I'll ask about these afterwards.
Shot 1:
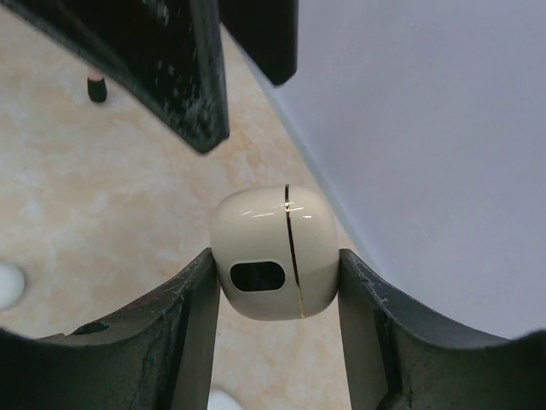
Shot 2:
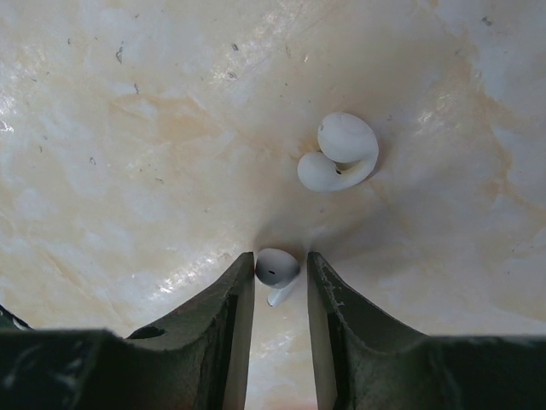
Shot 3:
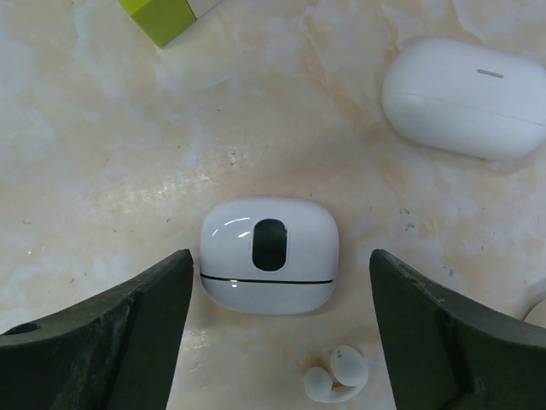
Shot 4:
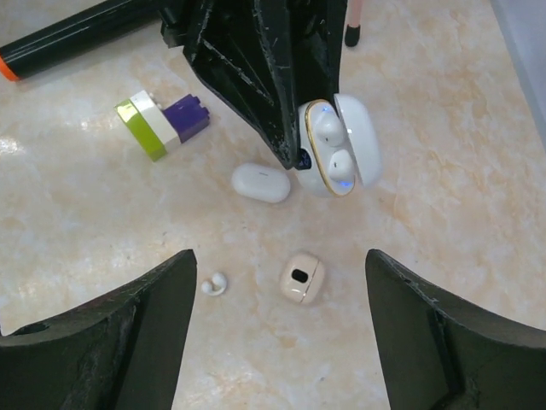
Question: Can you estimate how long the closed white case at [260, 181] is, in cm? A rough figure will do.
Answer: 7 cm

